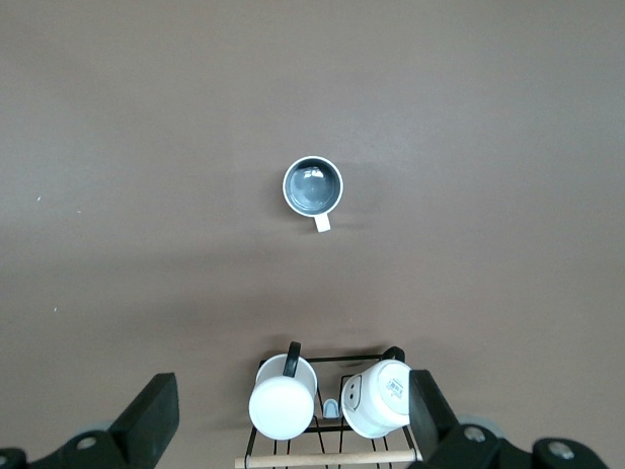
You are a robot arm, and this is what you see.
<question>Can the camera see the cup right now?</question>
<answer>Yes.</answer>
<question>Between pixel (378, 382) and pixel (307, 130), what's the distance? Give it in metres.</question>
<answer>0.386 m.</answer>
